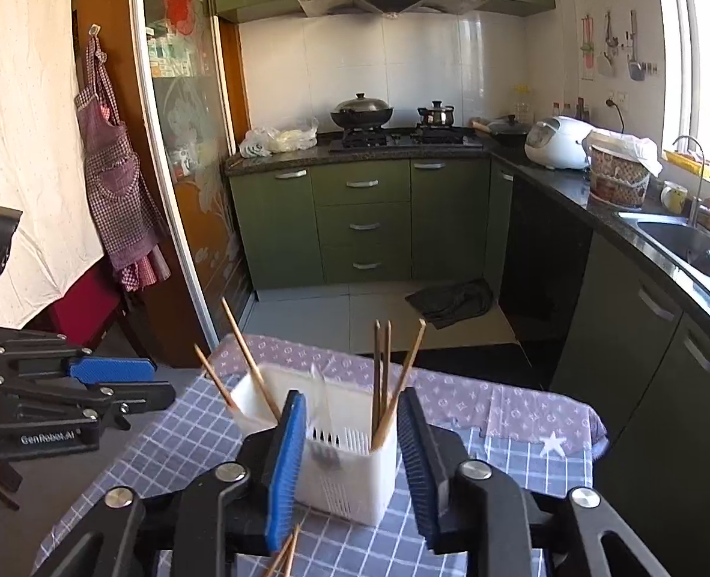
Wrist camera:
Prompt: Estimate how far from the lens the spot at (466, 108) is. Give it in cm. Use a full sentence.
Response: The distance from the camera to the spot at (466, 108) is 198.1 centimetres.

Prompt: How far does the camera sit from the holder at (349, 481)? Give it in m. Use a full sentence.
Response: The z-distance from the camera to the holder at (349, 481) is 0.275 metres.

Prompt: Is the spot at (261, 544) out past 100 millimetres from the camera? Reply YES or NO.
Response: NO.

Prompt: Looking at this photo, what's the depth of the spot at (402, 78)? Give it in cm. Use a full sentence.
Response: The distance from the camera to the spot at (402, 78) is 191.0 centimetres.

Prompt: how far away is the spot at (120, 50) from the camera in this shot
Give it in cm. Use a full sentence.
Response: The spot at (120, 50) appears at a camera distance of 87.5 centimetres.

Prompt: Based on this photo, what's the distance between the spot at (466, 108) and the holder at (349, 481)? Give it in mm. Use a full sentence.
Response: In the real scene, the spot at (466, 108) and the holder at (349, 481) are separated by 2222 millimetres, point to point.

